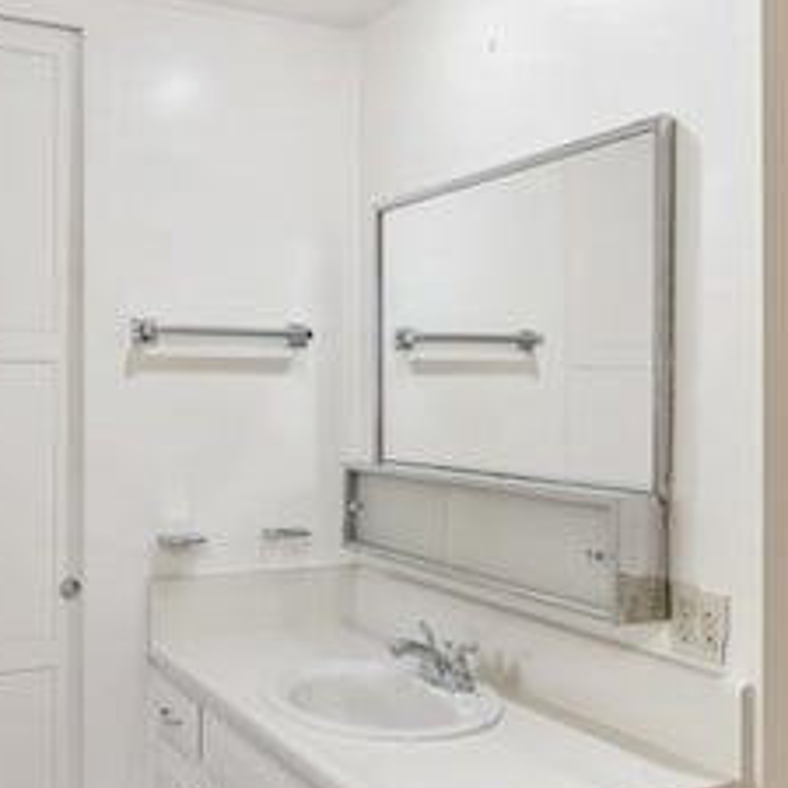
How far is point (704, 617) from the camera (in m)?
1.67
